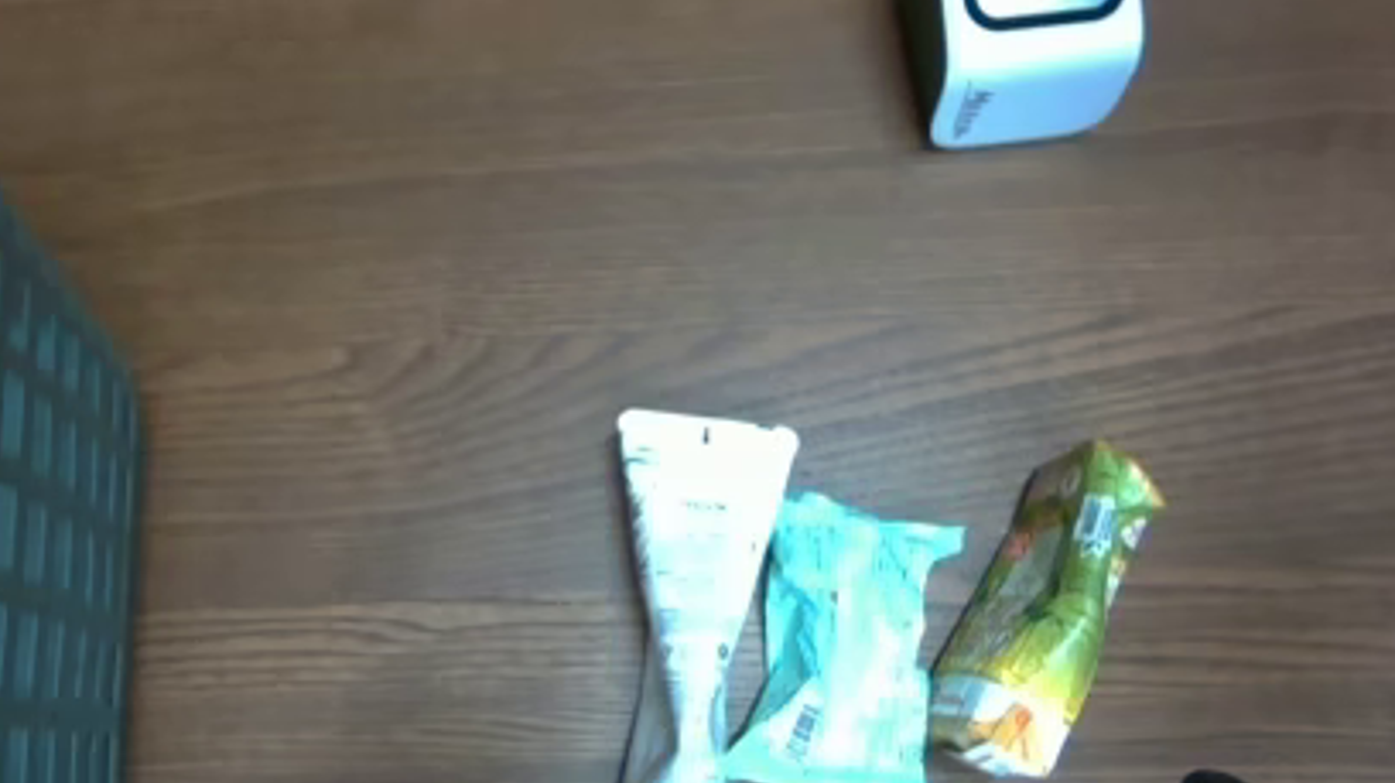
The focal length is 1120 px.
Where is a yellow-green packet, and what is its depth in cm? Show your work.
Location: (1017, 661)
Edges: (971, 764), (1117, 451)
Span in the image = √((1117 − 971)² + (764 − 451)²) = 345 px
True span ≈ 13.7 cm
Depth = focal length × true span ÷ span in the image = 1120 × 13.7 ÷ 345 = 44.5 cm
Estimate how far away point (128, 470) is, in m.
0.48
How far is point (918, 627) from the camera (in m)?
0.45
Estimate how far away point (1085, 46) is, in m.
0.49
